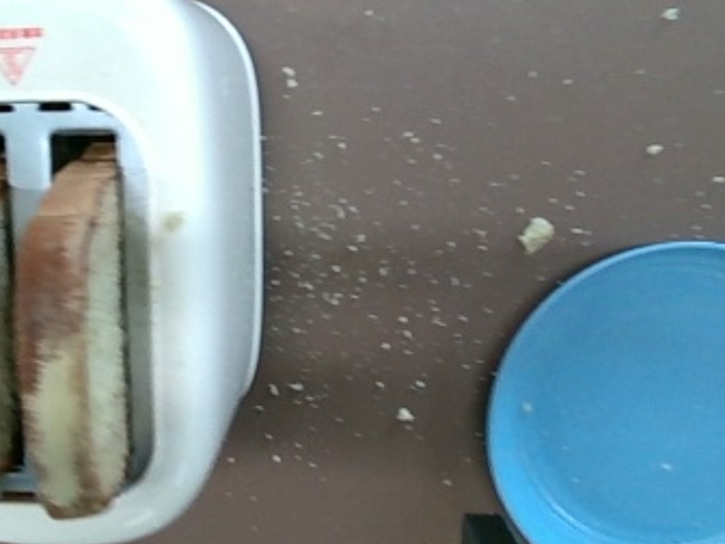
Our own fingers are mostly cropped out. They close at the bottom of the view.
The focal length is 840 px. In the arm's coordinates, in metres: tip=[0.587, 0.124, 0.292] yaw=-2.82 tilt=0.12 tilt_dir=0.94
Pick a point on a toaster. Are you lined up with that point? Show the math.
Toaster: pixel (199, 208)
Spot straight below the gripper: (304, 244)
Gap right in the picture ≈ -0.028 m
Gap up in the picture ≈ 0.043 m
Picture right, in the arm's axes = (cos(yaw), sin(yaw)) = (cos(-2.82), sin(-2.82)) = (-0.949, -0.316)
Picture up, in the arm's axes = (-sin(yaw), cos(yaw)) = (0.316, -0.949)
Move = gap right × picture right + gap up × picture up = -0.028 × (-0.949, -0.316) + 0.043 × (0.316, -0.949) = (0.040, -0.032) m
Goal = tip + move = (0.587, 0.124) + (0.040, -0.032) = (0.627, 0.092) m
Length of the move = √(0.040² + (-0.032)²) = 0.051 m
Lined up (within 0.02 m)? 0.051 ≥ 0.02, so no
